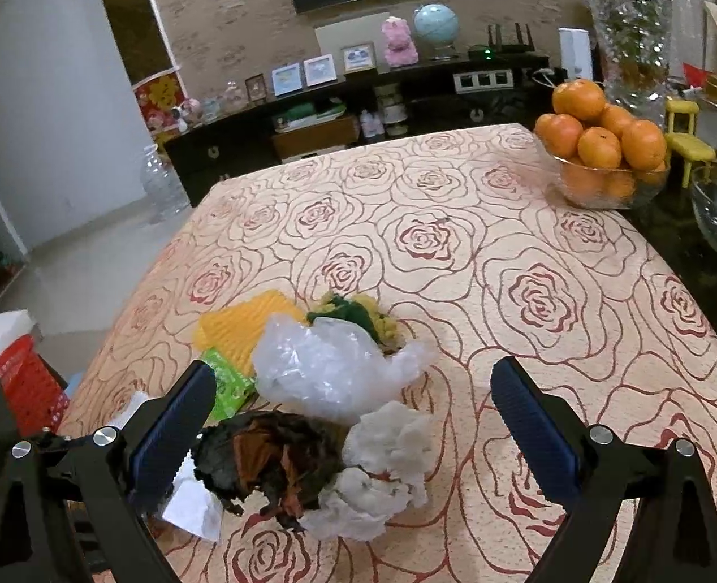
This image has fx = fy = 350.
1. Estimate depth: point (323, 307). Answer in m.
0.258
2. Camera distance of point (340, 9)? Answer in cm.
124.4
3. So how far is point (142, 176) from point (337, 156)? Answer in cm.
162.7
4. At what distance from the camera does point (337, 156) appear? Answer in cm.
61.3
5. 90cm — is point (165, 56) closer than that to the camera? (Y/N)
N.
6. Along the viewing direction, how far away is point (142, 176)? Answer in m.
1.640
